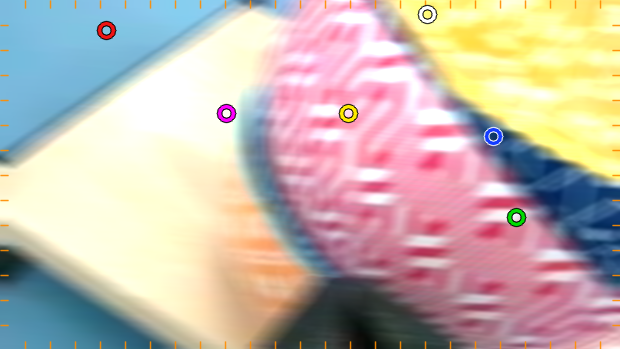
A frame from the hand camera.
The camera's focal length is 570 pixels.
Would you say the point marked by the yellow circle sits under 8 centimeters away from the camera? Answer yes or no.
no
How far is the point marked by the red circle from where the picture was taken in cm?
about 33 centimeters
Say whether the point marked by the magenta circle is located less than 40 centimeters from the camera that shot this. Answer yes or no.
yes
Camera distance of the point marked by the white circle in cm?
about 18 centimeters
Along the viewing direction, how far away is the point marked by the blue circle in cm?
about 10 centimeters
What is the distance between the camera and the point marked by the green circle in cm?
about 10 centimeters
